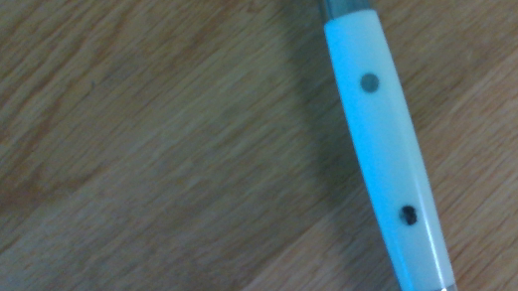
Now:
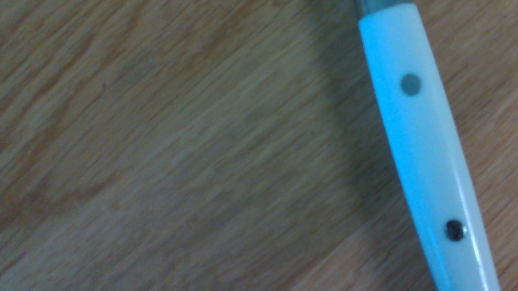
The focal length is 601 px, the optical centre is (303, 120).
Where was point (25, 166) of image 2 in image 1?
[20, 158]
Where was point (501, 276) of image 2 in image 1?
[455, 259]
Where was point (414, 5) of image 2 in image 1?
[373, 11]
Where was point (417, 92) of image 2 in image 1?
[375, 90]
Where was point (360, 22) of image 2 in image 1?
[325, 26]
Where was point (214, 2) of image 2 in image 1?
[194, 8]
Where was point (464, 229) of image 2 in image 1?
[418, 214]
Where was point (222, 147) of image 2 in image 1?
[200, 141]
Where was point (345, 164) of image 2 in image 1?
[313, 156]
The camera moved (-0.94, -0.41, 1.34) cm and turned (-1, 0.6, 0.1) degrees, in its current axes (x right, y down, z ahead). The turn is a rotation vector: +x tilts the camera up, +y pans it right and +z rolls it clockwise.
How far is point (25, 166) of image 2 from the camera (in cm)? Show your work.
In image 1: (20, 158)
Lens distortion: small
Without the rotation = (20, 158) rotated by (1, -0.6, -0.1) degrees = (13, 148)
Shift in y = 148 − 166 = -18 px
Pixels from centre = 148 − 120 = 28 px
Depth = (focal length × move down − pixels from centre × move ahead) ÷ shift = (601 × (-0.41) − 28 × 1.34) ÷ (-18) = (-246.41 − 37.52) ÷ (-18) = -283.93 ÷ (-18) = 15.8 cm
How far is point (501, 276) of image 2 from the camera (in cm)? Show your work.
In image 1: (455, 259)
Lens distortion: small
Without the rotation = (455, 259) rotated by (1, -0.6, -0.1) degrees = (448, 247)
Shift in x = 448 − 501 = -53 px
Pixels from centre = 448 − 303 = 145 px
Depth = (focal length × move right − pixels from centre × move ahead) ÷ shift = (601 × (-0.94) − 145 × 1.34) ÷ (-53) = (-564.94 − 194.3) ÷ (-53) = -759.24 ÷ (-53) = 14.3 cm
